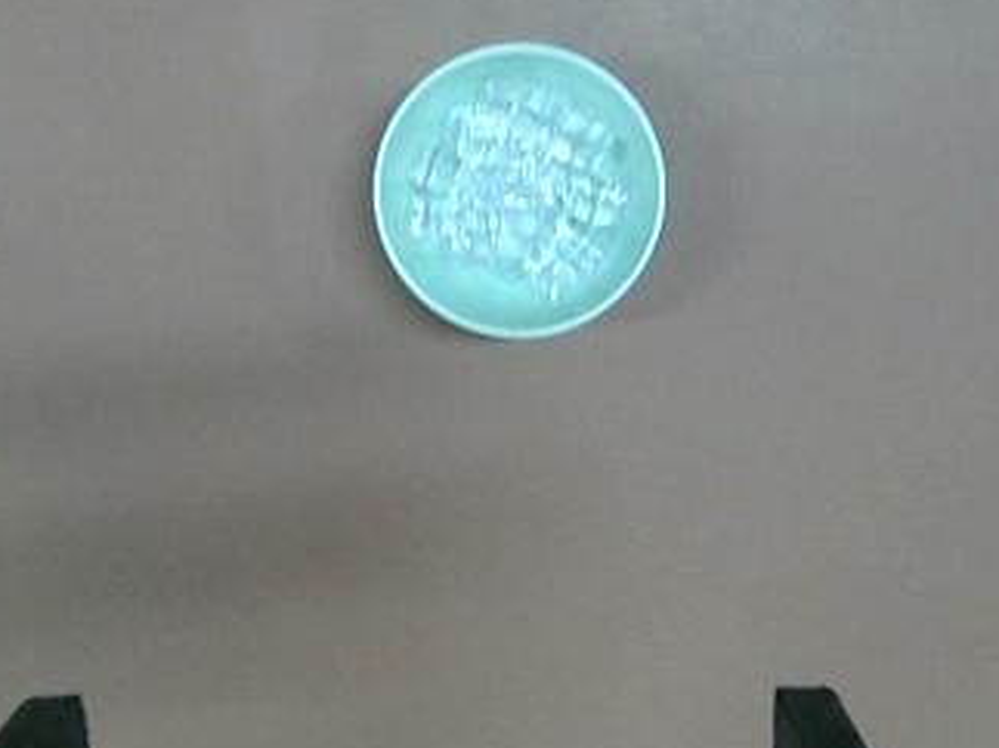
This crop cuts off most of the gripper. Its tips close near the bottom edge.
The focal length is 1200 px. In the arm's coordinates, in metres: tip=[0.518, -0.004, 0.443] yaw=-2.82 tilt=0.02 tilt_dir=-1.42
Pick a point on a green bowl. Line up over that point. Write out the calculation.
Green bowl: pixel (453, 282)
Going straight down, the gripper lands at: (477, 327)
Error right in the image ≈ -0.012 m
Error up in the image ≈ 0.019 m
Image right, in the arm's axes = (cos(yaw), sin(yaw)) = (cos(-2.82), sin(-2.82)) = (-0.949, -0.316)
Image up, in the arm's axes = (-sin(yaw), cos(yaw)) = (0.316, -0.949)
Move = error right × image right + error up × image up = -0.012 × (-0.949, -0.316) + 0.019 × (0.316, -0.949) = (0.017, -0.014) m
Goal = tip + move = (0.518, -0.004) + (0.017, -0.014) = (0.535, -0.018) m
Distance to move = √(0.017² + (-0.014)²) = 0.022 m
Lined up to begin with (within 0.02 m)? 0.022 ≥ 0.02, so no
